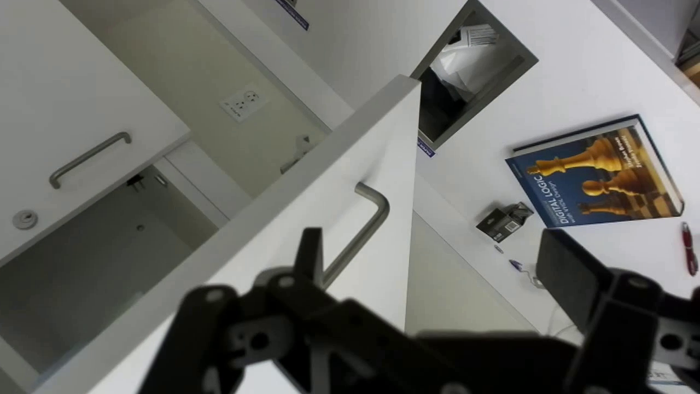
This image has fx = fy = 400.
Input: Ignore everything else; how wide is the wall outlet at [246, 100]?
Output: Looks like 7.1 centimeters.
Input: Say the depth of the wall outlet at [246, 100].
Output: Somewhere near 104.7 centimeters.
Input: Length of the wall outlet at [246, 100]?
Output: Around 10.7 centimeters long.
